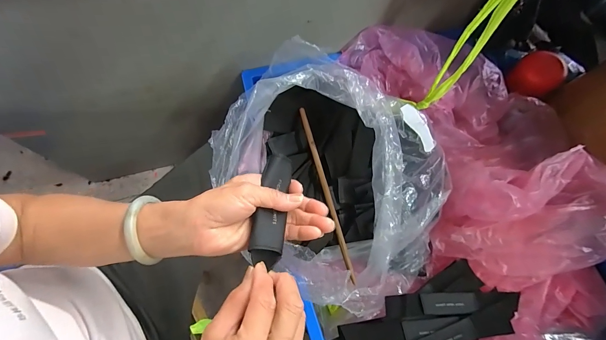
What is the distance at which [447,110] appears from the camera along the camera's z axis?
0.69 meters

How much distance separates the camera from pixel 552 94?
704 millimetres

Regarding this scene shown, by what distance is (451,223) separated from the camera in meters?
0.64

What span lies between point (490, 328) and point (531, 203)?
232 mm

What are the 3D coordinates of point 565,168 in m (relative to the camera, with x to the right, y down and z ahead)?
(0.463, -0.003, 0.508)

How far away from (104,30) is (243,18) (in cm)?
24.2

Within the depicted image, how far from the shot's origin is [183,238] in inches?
10.43

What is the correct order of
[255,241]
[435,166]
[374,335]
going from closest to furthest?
[255,241] < [374,335] < [435,166]

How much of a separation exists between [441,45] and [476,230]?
0.48 meters

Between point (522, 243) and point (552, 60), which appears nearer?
point (522, 243)

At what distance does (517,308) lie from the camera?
557mm

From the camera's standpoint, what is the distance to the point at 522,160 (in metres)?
0.62

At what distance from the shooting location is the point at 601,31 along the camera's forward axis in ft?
3.11

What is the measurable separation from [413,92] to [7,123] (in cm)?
92.6

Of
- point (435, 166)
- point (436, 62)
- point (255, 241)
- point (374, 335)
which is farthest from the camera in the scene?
point (436, 62)

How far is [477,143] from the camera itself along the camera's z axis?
2.175ft

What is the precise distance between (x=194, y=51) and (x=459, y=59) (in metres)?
0.54

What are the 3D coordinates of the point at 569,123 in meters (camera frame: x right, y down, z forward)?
(0.584, -0.103, 0.629)

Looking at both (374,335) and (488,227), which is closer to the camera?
(374,335)

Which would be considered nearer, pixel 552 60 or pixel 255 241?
pixel 255 241

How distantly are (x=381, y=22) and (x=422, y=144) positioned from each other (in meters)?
0.34

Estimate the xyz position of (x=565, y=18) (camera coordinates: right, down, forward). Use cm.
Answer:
(101.2, -58.4, 111.2)

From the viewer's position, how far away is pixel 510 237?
1.846ft
